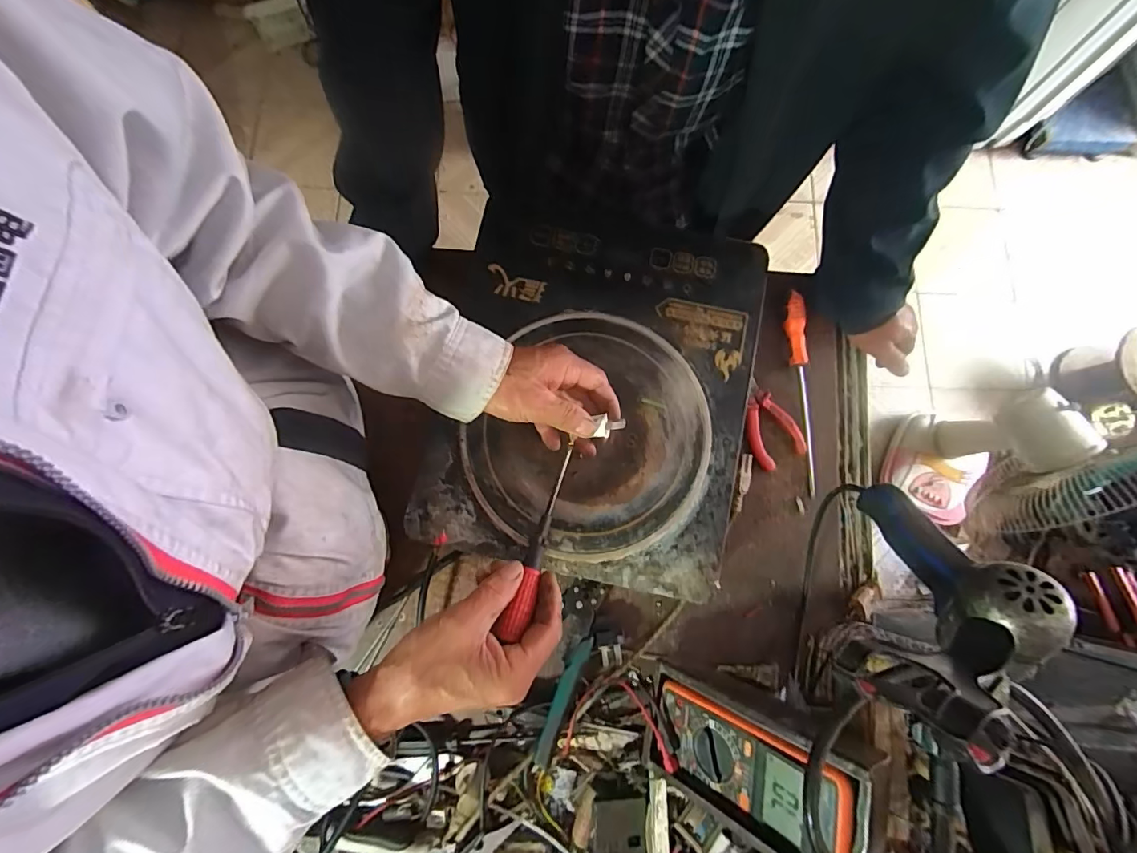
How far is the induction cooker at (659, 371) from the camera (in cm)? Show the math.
Edge pixels: (639, 235), (562, 575)
Actual span parallel to the image plane ≈ 37.3 cm
Span in the image = √((639 − 562)² + (575 − 235)²) = 349 px
Focal length ≈ 490 px
Distance = focal length × actual span ÷ span in the image = 490 × 37.3 ÷ 349 = 52.4 cm
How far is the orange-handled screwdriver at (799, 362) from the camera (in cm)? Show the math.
Edge pixels: (796, 291), (810, 497)
Actual span parallel to the image plane ≈ 24.0 cm
Span in the image = √((810 − 796)² + (497 − 291)²) = 206 px
Distance = focal length × actual span ÷ span in the image = 490 × 24.0 ÷ 206 = 57.1 cm
